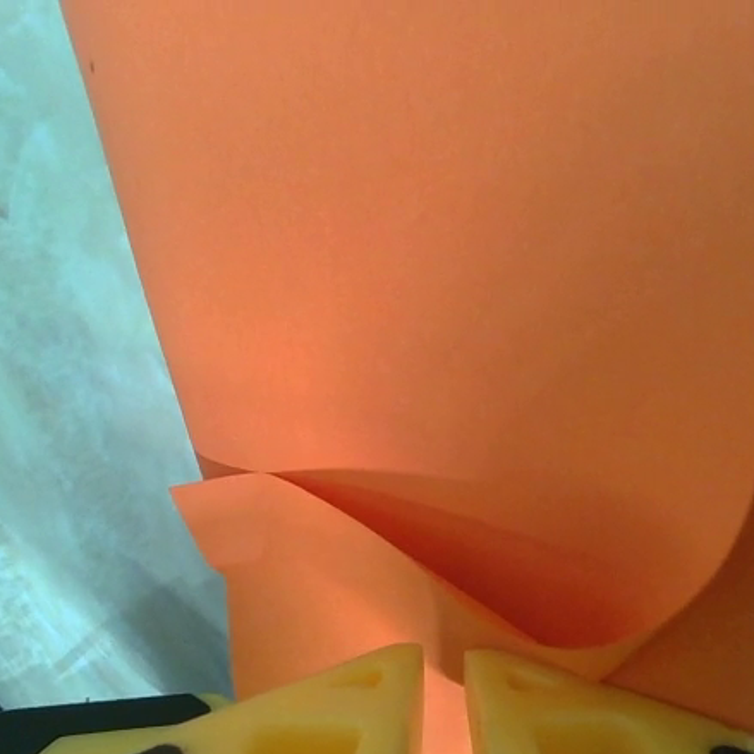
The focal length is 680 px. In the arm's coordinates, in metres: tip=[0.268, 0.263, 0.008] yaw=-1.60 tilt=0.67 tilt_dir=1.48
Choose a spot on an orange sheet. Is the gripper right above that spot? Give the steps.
Orange sheet: at (464, 248)
Going straight down, the gripper lands at: (451, 674)
Error right in the picture ≈ 0.004 m
Error up in the picture ≈ 0.059 m
Picture right, in the arm's axes = (cos(yaw), sin(yaw)) = (cos(-1.60), sin(-1.60)) = (-0.029, -1.000)
Picture up, in the arm's axes = (-sin(yaw), cos(yaw)) = (1.000, -0.029)
Move = error right × picture right + error up × picture up = 0.004 × (-0.029, -1.000) + 0.059 × (1.000, -0.029) = (0.059, -0.006) m
Goal = tip + move = (0.268, 0.263) + (0.059, -0.006) = (0.327, 0.257) m
Distance to move = √(0.059² + (-0.006)²) = 0.059 m
Lined up (within 0.02 m)? 0.059 ≥ 0.02, so no
